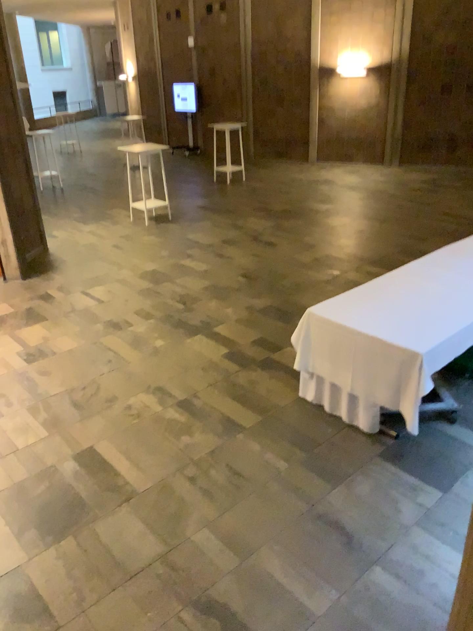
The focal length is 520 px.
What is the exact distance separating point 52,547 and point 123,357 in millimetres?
1973

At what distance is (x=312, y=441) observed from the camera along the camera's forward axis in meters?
3.43

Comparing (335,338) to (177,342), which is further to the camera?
(177,342)

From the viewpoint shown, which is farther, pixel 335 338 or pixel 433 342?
pixel 335 338

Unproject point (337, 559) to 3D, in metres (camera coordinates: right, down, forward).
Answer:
(0.50, 1.24, 2.60)

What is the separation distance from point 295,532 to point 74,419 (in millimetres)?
1801

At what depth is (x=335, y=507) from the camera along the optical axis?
9.55 feet

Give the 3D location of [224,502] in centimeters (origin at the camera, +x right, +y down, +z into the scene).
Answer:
(-6, 110, 297)

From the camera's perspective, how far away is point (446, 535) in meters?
2.71

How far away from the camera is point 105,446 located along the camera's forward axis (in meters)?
3.45

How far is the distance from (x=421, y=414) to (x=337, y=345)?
2.50 feet

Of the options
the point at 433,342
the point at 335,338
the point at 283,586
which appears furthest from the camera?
the point at 335,338

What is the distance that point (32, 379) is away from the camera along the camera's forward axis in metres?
4.23

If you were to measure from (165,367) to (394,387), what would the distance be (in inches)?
75.8

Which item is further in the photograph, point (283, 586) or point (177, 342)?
point (177, 342)

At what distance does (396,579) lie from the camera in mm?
2488

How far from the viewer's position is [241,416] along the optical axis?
370cm

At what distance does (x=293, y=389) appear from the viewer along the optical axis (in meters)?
4.00

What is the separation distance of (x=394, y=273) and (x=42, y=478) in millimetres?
2891

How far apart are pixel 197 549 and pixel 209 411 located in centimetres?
120

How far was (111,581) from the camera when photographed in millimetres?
2525

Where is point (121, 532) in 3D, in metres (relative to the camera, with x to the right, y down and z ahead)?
(-0.61, 1.19, 2.80)

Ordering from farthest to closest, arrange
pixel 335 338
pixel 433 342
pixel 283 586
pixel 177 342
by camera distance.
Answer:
pixel 177 342 > pixel 335 338 > pixel 433 342 > pixel 283 586
